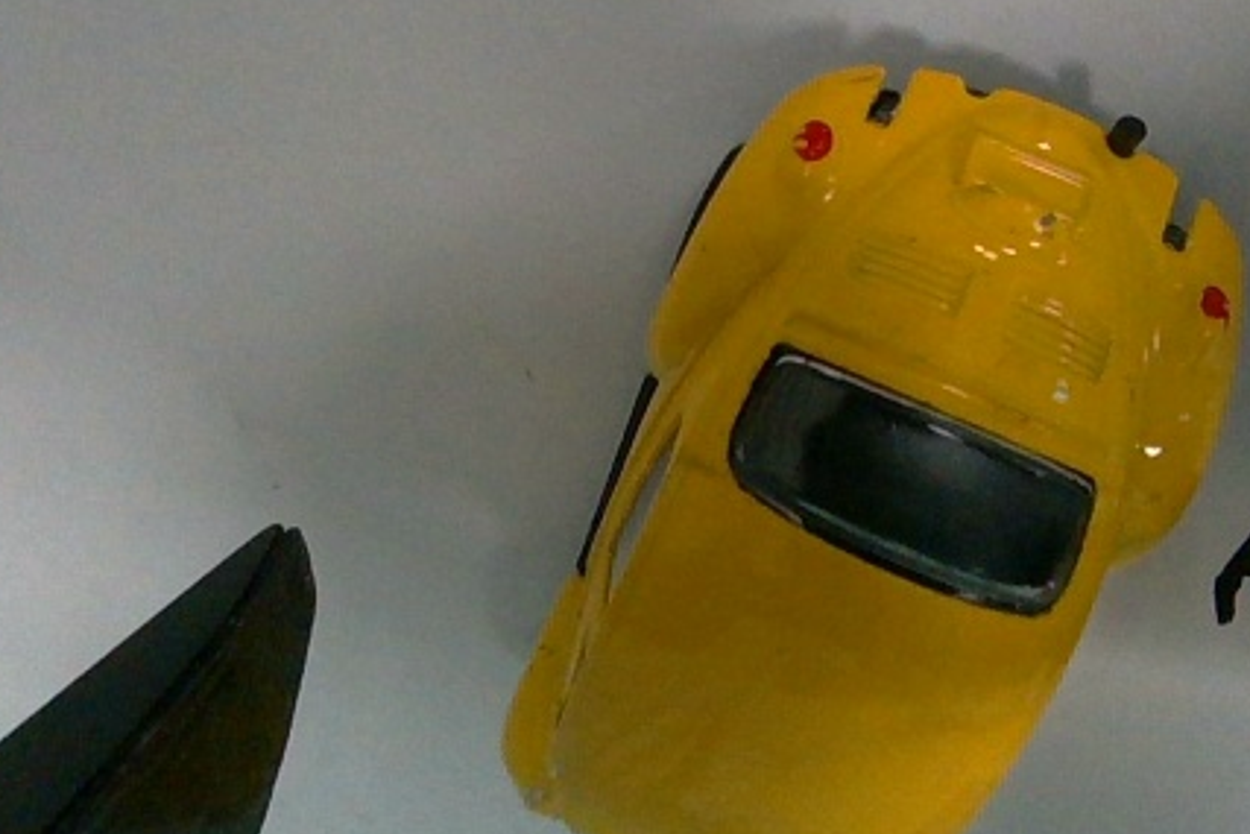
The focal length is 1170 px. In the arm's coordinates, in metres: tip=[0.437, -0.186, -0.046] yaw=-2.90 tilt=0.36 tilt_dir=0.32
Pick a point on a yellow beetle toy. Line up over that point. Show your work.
Yellow beetle toy: pixel (894, 569)
Where the gripper would land: (760, 534)
Offset right in the image ≈ 0.013 m
Offset up in the image ≈ 0.010 m (measured in the arm's xy plane; from this camera angle, the point appears below the landing spot)
Image right, in the arm's axes = (cos(yaw), sin(yaw)) = (cos(-2.90), sin(-2.90)) = (-0.971, -0.239)
Image up, in the arm's axes = (-sin(yaw), cos(yaw)) = (0.239, -0.971)
Move = offset right * image right + offset up * image up = 0.013 * (-0.971, -0.239) + 0.010 * (0.239, -0.971) = (-0.010, -0.013) m
Target = tip + move = (0.437, -0.186) + (-0.010, -0.013) = (0.427, -0.199) m
Distance to move = sqrt((-0.010)^2 + (-0.013)^2) = 0.016 m
Lined up before the move (within 0.02 m)? 0.016 < 0.02, so yes
